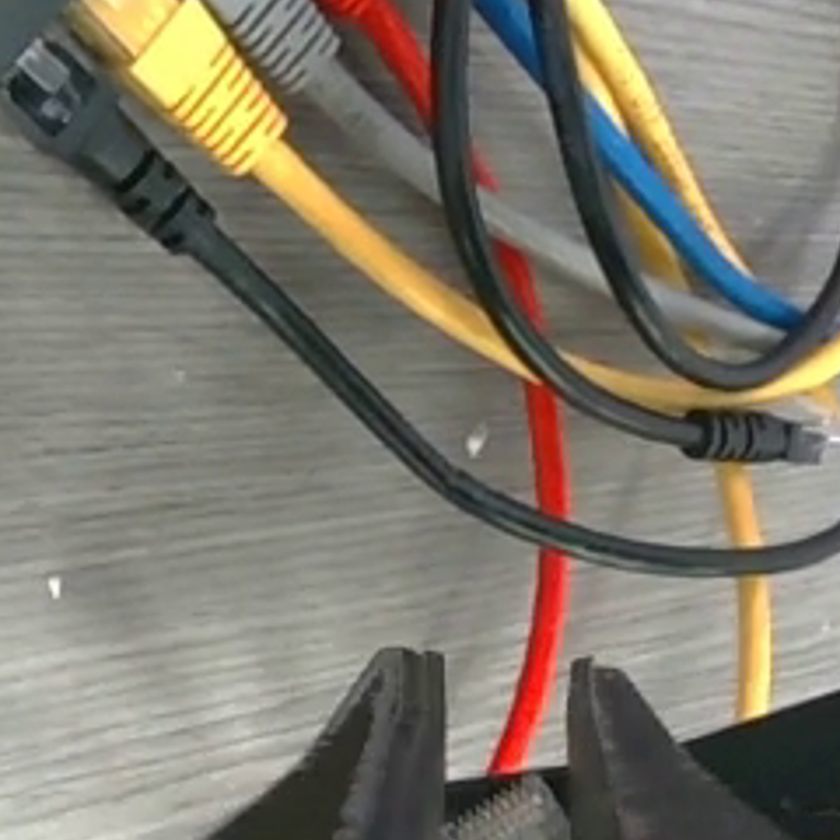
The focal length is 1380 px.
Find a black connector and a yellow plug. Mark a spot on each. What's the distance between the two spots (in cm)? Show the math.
Black connector: pixel (75, 113), depth ≈ 16.9 cm
Yellow plug: pixel (166, 43), depth ≈ 17.3 cm
Offset across the image ≈ 1.4 cm
Depth offset = 17.3 - 16.9 = 0.4 cm
Total distance = √(offset across the image² + depth offset²) = √(1.4² + 0.4²) = 1.5 cm
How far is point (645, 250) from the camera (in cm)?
25.4
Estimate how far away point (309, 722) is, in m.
0.245
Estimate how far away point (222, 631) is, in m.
0.226
